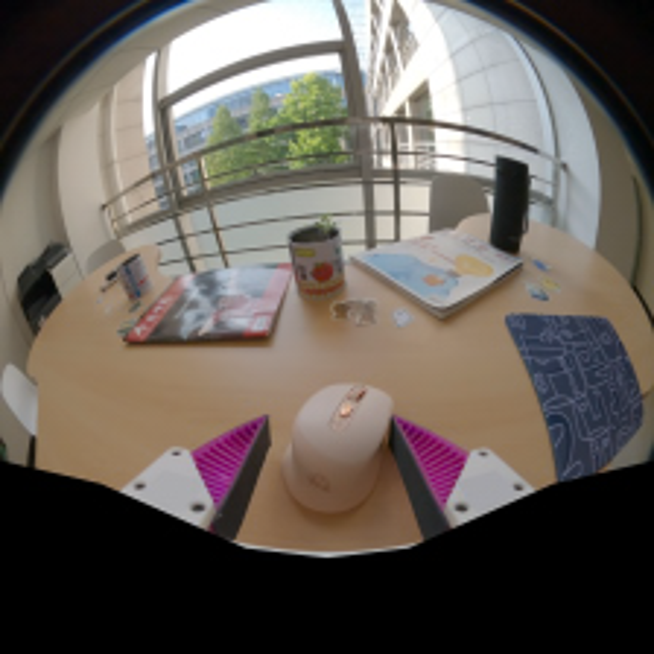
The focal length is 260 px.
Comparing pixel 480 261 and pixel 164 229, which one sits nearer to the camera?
pixel 480 261

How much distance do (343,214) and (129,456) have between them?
1700mm

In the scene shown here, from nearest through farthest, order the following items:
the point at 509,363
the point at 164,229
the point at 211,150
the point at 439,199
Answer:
the point at 509,363 → the point at 439,199 → the point at 211,150 → the point at 164,229

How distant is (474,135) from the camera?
1067mm

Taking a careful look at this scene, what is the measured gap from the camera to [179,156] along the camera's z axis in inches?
55.82

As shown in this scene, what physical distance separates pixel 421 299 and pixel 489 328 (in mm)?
97

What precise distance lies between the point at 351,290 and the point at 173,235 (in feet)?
7.185

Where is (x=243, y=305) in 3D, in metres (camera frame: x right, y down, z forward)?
(-0.123, -0.031, 0.361)

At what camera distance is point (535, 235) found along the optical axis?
0.526 m

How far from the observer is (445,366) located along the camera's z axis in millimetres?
241

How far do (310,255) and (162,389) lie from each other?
0.253 m

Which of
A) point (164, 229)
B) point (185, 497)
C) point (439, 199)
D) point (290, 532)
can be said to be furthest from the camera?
point (164, 229)

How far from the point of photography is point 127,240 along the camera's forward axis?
1.924 metres

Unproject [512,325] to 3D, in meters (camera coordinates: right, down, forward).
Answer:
(0.240, -0.001, 0.268)

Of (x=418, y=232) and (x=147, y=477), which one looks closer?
(x=147, y=477)

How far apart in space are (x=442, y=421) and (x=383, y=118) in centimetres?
160.0

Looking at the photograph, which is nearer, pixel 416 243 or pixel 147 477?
pixel 147 477

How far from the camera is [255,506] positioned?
6.10 inches

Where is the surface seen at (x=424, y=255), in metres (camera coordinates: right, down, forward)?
(0.169, -0.123, 0.411)

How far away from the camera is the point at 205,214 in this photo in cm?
170.9

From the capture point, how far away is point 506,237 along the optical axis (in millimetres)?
423

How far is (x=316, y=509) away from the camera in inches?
5.65

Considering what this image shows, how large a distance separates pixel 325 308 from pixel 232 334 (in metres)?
0.127
